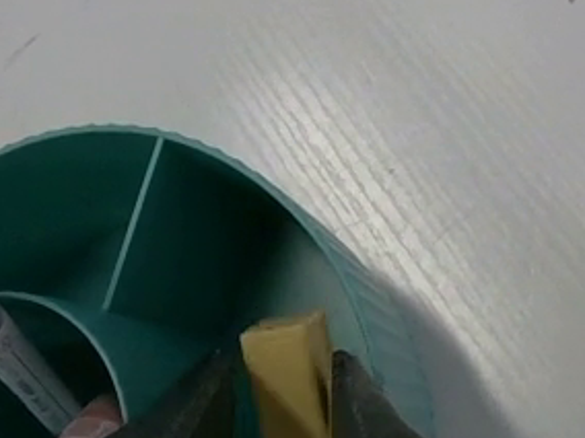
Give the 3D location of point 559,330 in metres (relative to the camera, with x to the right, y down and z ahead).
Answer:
(0.079, 0.033, 0.237)

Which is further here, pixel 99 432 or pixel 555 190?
pixel 555 190

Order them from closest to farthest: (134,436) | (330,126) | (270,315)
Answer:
(134,436), (270,315), (330,126)

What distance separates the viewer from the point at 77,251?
23.7 cm

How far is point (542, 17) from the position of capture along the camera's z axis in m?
0.260

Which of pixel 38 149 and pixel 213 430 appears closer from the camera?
pixel 213 430

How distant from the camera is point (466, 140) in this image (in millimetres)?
259

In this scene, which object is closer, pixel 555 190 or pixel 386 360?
pixel 386 360

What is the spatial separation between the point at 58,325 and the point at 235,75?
5.50 inches

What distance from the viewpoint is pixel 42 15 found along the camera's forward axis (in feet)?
1.069

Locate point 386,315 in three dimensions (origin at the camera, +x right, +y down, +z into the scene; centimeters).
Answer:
(2.5, 2.6, 21.6)

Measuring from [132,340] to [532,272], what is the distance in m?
0.130

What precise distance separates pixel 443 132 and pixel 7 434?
158mm

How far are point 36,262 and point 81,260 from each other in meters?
0.013

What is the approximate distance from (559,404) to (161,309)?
11.9cm

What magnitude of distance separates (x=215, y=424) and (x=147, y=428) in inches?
0.89

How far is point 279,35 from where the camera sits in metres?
0.289

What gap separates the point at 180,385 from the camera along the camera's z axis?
0.123 m

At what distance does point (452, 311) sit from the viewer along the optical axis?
24.8cm

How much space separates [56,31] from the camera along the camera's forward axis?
12.67 inches

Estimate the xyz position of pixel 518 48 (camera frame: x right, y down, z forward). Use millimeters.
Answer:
(72, -54, 261)

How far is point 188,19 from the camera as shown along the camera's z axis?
0.995 ft

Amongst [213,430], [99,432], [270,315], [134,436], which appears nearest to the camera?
[134,436]
